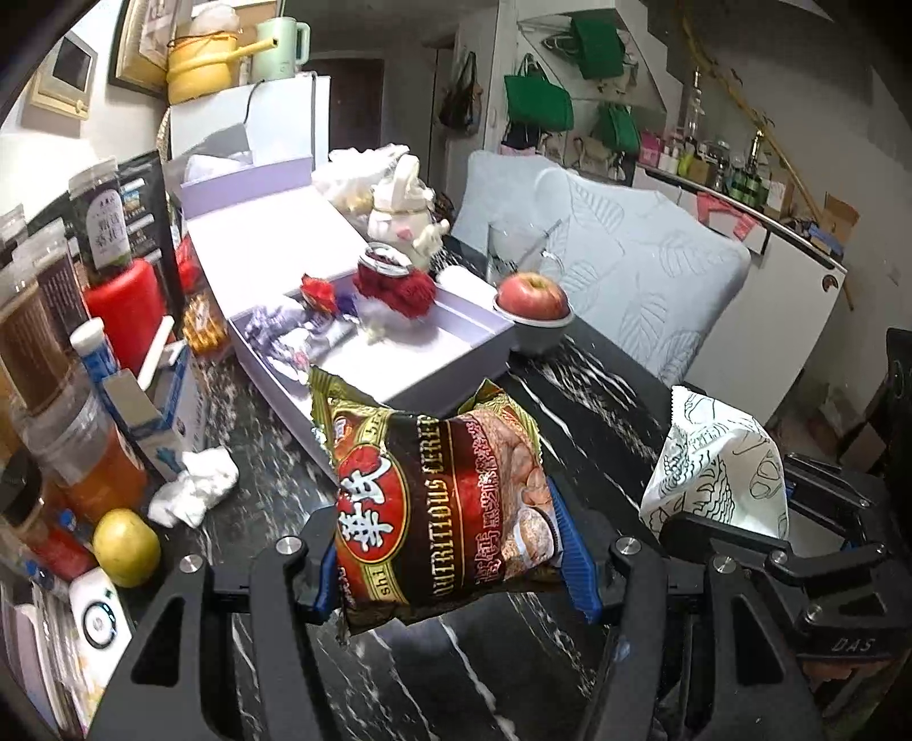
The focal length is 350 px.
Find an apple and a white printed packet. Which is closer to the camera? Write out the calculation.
Apple: pixel (527, 294), depth ≈ 35.4 cm
White printed packet: pixel (720, 464), depth ≈ 9.4 cm
Compare the depths: 9.4 < 35.4
Closer to the camera: white printed packet
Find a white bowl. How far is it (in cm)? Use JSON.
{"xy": [533, 336], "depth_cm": 36.7}
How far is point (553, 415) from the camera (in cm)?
32.9
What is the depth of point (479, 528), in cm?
7.8
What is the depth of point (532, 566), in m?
0.08
